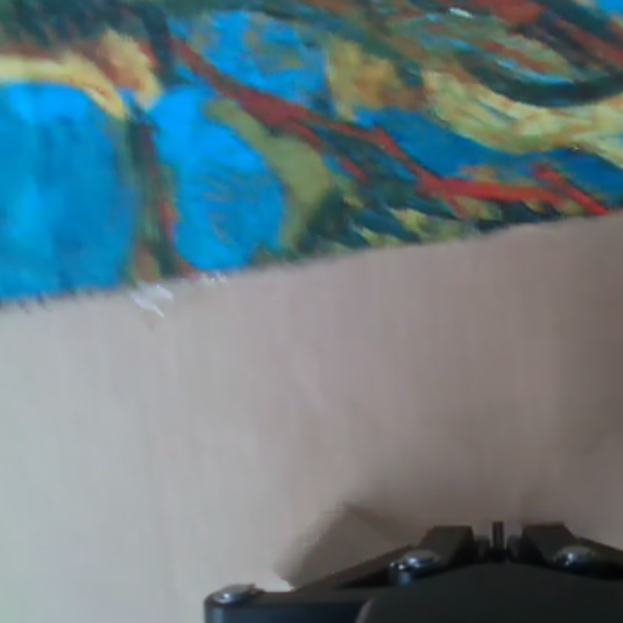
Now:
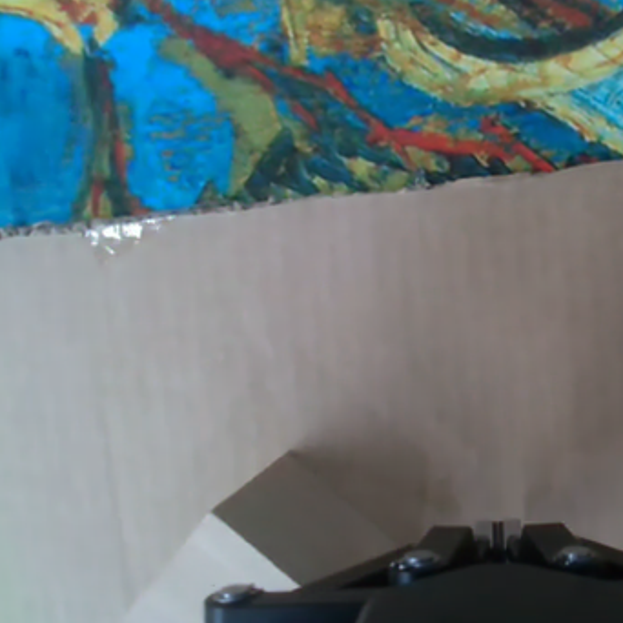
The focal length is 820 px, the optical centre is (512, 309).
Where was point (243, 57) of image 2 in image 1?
[289, 115]
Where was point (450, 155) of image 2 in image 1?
[503, 203]
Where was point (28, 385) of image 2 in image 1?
[81, 453]
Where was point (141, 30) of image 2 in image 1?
[184, 92]
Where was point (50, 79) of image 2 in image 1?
[93, 145]
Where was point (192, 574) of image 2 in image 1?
out of view
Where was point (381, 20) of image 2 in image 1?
[429, 72]
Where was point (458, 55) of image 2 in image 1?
[508, 103]
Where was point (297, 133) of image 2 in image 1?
[347, 189]
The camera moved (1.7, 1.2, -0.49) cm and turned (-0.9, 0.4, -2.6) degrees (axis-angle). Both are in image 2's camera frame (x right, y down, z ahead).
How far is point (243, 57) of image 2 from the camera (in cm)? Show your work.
Same point in image 1: (289, 115)
Lens distortion: small
Without the rotation = (289, 115) rotated by (0.9, -0.4, 2.6) degrees = (291, 91)
Parallax in x = 291 - 243 = 48 px
Pixels from centre = 291 - 512 = -221 px
Depth = (focal length × move right - pixels from centre × move ahead) / parallax = (820 × 1.7 - (-221) × (-0.49)) / 48 = (1394 - 108.29) / 48 = 1285.71 / 48 = 26.8 cm
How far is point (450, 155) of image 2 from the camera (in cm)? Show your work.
Same point in image 1: (503, 203)
Lens distortion: small
Without the rotation = (503, 203) rotated by (0.9, -0.4, 2.6) degrees = (502, 189)
Parallax in x = 502 - 450 = 52 px
Pixels from centre = 502 - 512 = -10 px
Depth = (focal length × move right - pixels from centre × move ahead) / parallax = (820 × 1.7 - (-10) × (-0.49)) / 52 = (1394 - 4.9) / 52 = 1389.1 / 52 = 26.7 cm
